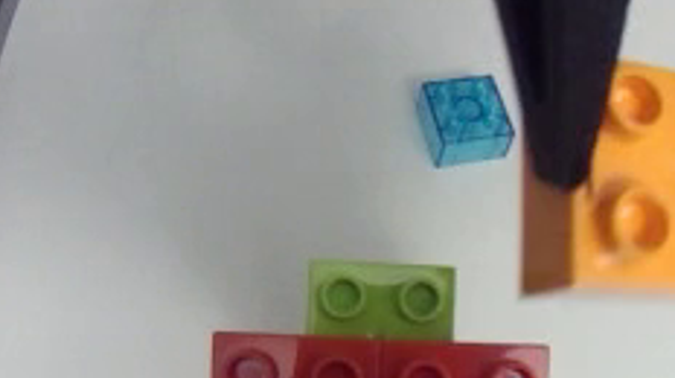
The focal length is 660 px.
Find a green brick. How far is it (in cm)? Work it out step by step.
Location: (370, 298)
Opposite edges: (311, 297), (453, 303)
Size in the image = √((453 - 311)² + (303 - 297)²) = 142 px
Physical size ≈ 3.1 cm
Distance from the camera = focal length · physical size / size in the image = 660 · 3.1 / 142 = 14.4 cm
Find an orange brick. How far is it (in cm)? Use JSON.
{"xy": [656, 231], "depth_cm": 7.9}
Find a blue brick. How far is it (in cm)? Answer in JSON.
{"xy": [466, 129], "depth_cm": 25.7}
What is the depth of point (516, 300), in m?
0.254
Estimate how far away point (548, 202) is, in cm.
8.4
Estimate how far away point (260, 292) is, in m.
0.247
